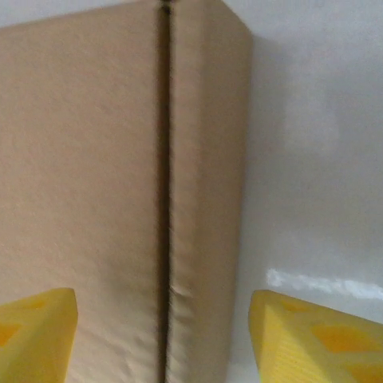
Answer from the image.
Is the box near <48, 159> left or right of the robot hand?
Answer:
Left, as far as I can tell.
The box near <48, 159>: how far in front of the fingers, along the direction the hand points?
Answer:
4.8 cm more.
